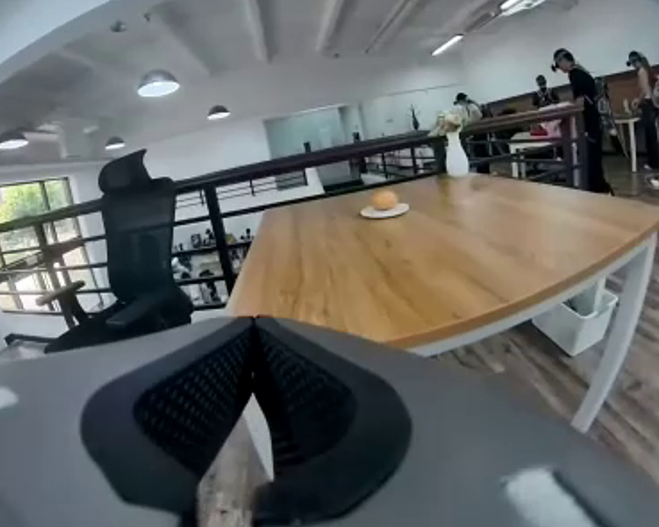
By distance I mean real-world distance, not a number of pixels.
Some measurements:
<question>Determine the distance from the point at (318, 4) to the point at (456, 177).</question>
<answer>Around 15.1 ft.</answer>
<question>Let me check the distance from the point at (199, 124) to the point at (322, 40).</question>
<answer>Around 11.8 ft.</answer>
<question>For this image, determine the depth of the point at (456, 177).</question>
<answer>Around 3.9 ft.</answer>
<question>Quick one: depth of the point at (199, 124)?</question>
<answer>Around 17.6 ft.</answer>
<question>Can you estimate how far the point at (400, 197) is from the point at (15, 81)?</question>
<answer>Around 19.0 ft.</answer>
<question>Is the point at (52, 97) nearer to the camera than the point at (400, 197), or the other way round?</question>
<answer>The point at (400, 197).</answer>
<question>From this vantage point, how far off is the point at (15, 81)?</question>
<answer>Around 5.7 ft.</answer>
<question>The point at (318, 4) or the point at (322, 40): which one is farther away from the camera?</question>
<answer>The point at (322, 40).</answer>
